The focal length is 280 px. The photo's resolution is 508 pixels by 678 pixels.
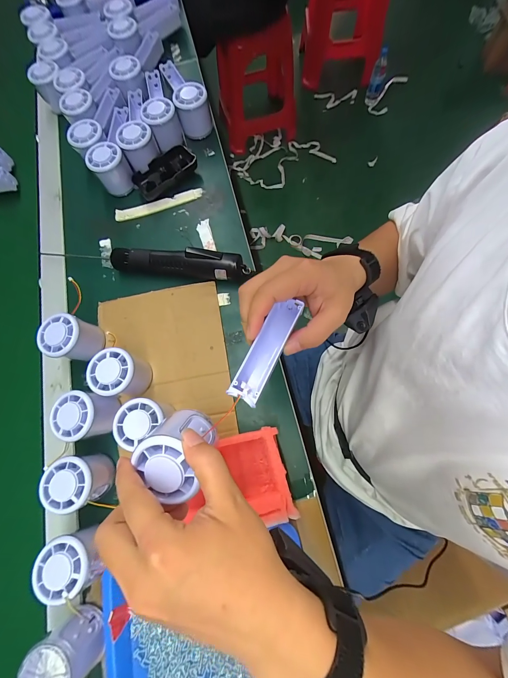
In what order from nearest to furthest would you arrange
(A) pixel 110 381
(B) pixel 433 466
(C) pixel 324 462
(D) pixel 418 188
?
(B) pixel 433 466
(A) pixel 110 381
(C) pixel 324 462
(D) pixel 418 188

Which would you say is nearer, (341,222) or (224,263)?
(224,263)

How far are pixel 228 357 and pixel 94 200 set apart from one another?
0.353 meters

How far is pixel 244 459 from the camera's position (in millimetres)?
335

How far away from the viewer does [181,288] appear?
16.09 inches

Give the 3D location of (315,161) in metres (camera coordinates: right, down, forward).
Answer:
(0.304, -0.872, 1.358)

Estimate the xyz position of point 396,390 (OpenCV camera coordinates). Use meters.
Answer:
(0.156, 0.056, 0.303)

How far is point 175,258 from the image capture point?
0.394 m

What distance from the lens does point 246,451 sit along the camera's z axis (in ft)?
1.107

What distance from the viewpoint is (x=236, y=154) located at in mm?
1293

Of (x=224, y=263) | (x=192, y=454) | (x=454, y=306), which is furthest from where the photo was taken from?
(x=224, y=263)

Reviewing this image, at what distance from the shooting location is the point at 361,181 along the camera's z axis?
60.51 inches

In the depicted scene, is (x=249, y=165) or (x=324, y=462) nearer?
(x=324, y=462)

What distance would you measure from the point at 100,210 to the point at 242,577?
1.706ft

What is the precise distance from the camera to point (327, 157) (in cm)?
136.9

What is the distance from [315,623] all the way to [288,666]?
1.02 inches

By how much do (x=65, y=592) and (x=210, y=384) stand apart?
0.248m

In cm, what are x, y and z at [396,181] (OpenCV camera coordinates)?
(81.6, -89.7, 157.5)

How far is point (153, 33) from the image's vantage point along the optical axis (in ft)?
1.577

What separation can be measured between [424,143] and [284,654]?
193.8 cm

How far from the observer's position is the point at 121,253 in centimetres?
39.8

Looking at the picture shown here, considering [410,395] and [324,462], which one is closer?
[410,395]

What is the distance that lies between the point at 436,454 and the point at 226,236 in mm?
387
